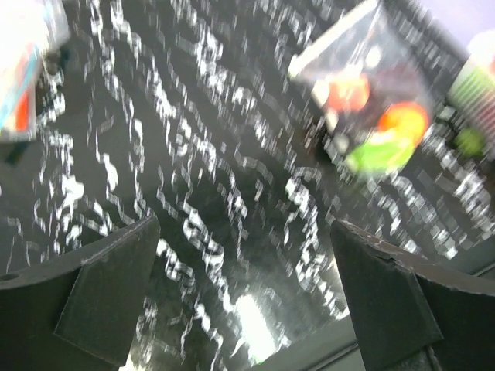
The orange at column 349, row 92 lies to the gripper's right.
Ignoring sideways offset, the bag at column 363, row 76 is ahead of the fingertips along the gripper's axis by 14.9 in.
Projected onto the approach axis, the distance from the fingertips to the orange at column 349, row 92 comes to 13.4 in.
